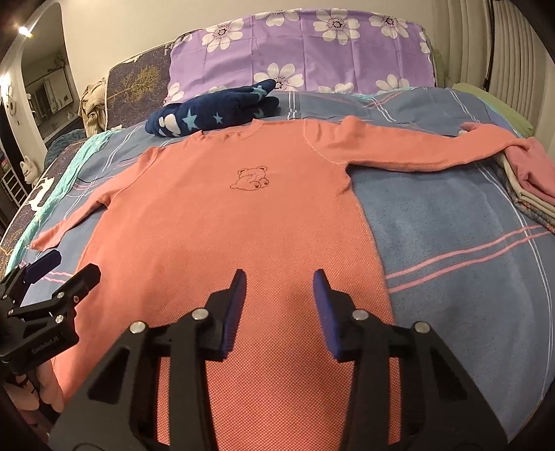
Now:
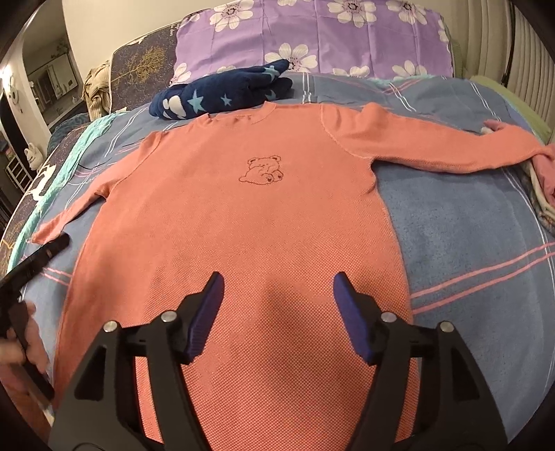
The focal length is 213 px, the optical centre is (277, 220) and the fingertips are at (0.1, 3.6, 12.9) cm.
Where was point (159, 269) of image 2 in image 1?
[157, 269]
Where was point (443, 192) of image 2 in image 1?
[415, 188]
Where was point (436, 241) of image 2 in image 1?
[408, 230]
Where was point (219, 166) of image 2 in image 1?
[212, 176]
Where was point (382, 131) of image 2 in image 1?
[360, 140]
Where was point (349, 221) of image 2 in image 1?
[327, 217]
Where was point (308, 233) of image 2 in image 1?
[290, 229]
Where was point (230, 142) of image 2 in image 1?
[221, 155]
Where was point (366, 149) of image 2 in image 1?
[344, 156]
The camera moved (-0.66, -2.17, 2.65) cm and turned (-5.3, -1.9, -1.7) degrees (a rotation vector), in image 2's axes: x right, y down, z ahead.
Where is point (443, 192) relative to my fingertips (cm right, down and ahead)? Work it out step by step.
In image 1: (415, 188)
Lens distortion: too large to triangulate
Depth ≈ 18.2 cm
Right of the camera ≈ 18.4 cm
Down from the camera ≈ -3.1 cm
From the fingertips = (right, down, depth) − fingertips = (18.4, -3.1, 18.2) − (0.1, 3.6, 12.9) = (18.3, -6.7, 5.3) cm
Between the fingers? no
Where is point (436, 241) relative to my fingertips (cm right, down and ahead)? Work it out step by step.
In image 1: (408, 230)
Lens distortion: too large to triangulate
Depth ≈ 15.3 cm
Right of the camera ≈ 14.5 cm
Down from the camera ≈ 2.0 cm
From the fingertips = (right, down, depth) − fingertips = (14.5, 2.0, 15.3) − (0.1, 3.6, 12.9) = (14.4, -1.6, 2.4) cm
Between the fingers? no
